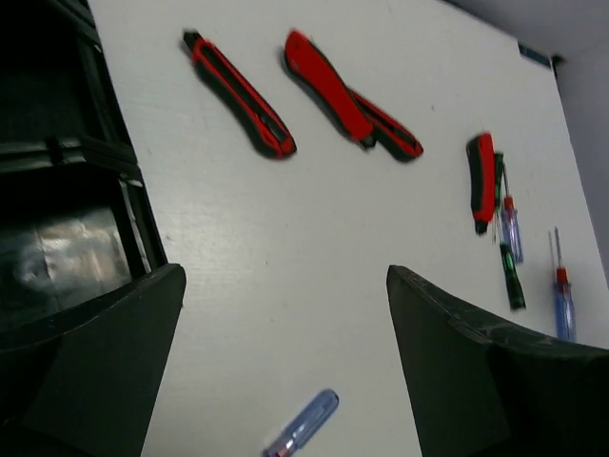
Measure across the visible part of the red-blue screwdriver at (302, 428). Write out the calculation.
Physical span ≈ 2.2 cm
Opposite edges: (294, 420), (311, 436)
Span in the image = √((311 - 294)² + (436 - 420)²) = 23 px
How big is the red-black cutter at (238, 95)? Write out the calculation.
Physical span ≈ 15.8 cm
Opposite edges: (188, 30), (286, 156)
Span in the image = √((286 - 188)² + (156 - 30)²) = 160 px
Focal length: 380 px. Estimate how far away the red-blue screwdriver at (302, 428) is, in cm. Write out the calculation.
Depth = focal length × physical span / span in the image = 380 × 2.2 / 23 = 36.3 cm
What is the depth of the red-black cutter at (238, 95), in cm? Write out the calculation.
Depth = focal length × physical span / span in the image = 380 × 15.8 / 160 = 37.5 cm
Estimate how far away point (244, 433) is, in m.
0.319
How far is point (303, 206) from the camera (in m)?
0.401
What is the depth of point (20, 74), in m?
0.300
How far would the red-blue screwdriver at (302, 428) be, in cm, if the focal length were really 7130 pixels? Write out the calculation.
Depth = focal length × physical span / span in the image = 7130 × 2.2 / 23 = 682.0 cm
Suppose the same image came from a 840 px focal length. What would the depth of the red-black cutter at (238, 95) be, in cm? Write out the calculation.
Depth = focal length × physical span / span in the image = 840 × 15.8 / 160 = 83.0 cm
